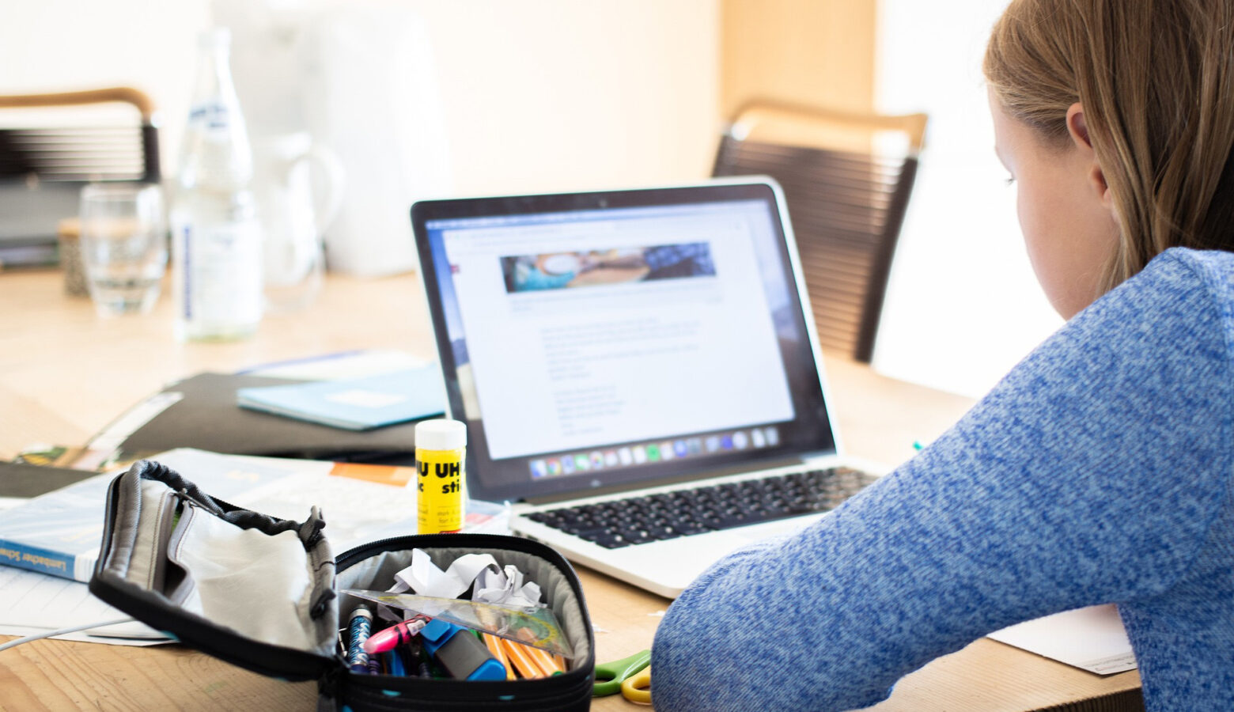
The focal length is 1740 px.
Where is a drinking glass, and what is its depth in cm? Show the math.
Pixel: (123, 246)
Endpoints: (121, 183), (125, 312)
Apparent span = √((125 - 121)² + (312 - 183)²) = 129 px
Actual span ≈ 12.8 cm
Distance = focal length · actual span / apparent span = 1740 · 12.8 / 129 = 172.7 cm
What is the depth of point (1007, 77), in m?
0.969
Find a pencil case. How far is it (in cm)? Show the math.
Pixel: (301, 597)
Endpoints: (105, 546), (594, 668)
Apparent span = √((594 - 105)² + (668 - 546)²) = 504 px
Actual span ≈ 25.2 cm
Distance = focal length · actual span / apparent span = 1740 · 25.2 / 504 = 87.0 cm
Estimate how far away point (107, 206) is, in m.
1.694
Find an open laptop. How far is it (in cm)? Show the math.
Pixel: (634, 370)
Endpoints: (429, 200), (808, 522)
Apparent span = √((808 - 429)² + (522 - 200)²) = 497 px
Actual span ≈ 34.2 cm
Distance = focal length · actual span / apparent span = 1740 · 34.2 / 497 = 119.7 cm
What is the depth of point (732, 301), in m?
1.256
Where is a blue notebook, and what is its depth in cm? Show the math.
Pixel: (354, 400)
Endpoints: (238, 403), (443, 395)
Apparent span = √((443 - 238)² + (403 - 395)²) = 205 px
Actual span ≈ 15.2 cm
Distance = focal length · actual span / apparent span = 1740 · 15.2 / 205 = 129.0 cm
